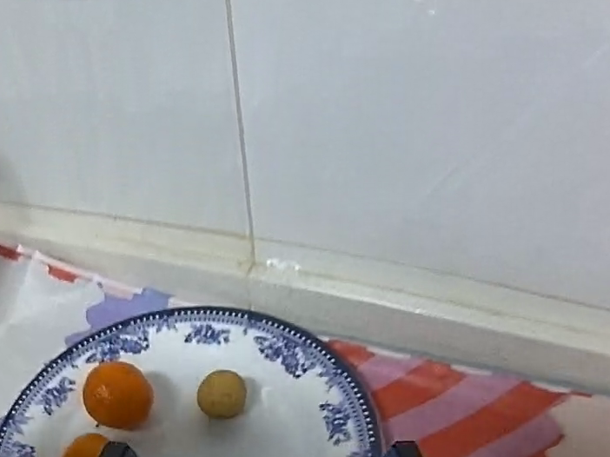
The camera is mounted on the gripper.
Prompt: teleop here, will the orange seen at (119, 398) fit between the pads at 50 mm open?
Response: Yes

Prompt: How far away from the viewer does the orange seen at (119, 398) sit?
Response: 28.2 cm.

